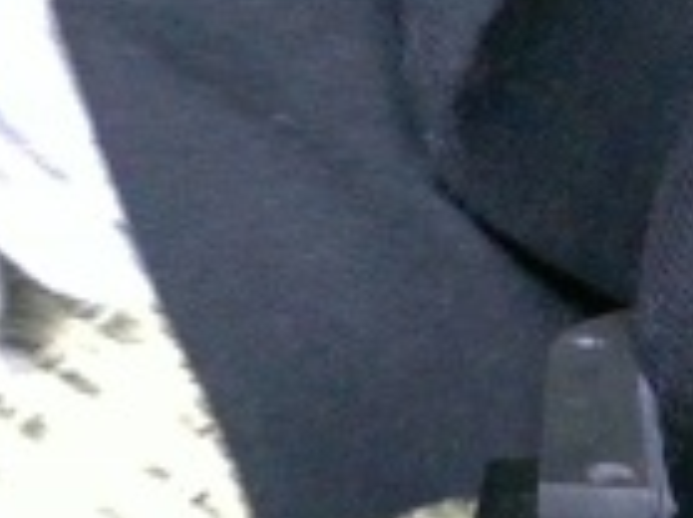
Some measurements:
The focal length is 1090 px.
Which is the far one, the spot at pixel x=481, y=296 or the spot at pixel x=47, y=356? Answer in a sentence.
The spot at pixel x=47, y=356, it's more distant.
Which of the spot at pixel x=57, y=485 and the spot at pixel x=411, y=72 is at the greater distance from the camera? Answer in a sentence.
That would be the spot at pixel x=57, y=485.
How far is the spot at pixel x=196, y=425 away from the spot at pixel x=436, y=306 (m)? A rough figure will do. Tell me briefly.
About 0.05 metres.
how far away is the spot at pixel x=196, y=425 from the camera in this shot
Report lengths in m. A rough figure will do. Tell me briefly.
Looks like 0.17 metres.
